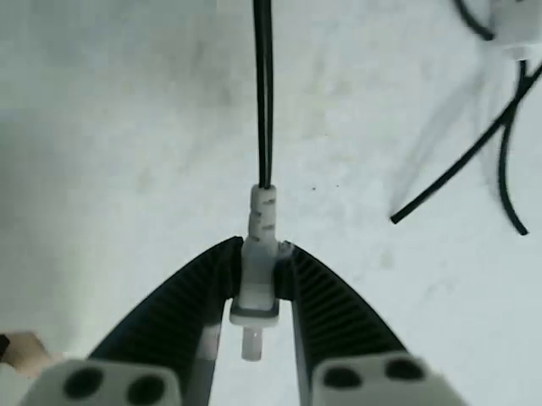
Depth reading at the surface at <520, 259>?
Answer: About 11.4 inches.
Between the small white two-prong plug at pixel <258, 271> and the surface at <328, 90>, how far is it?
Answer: roughly 4.7 inches
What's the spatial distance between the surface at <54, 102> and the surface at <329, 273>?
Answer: My estimate is 5.3 inches.
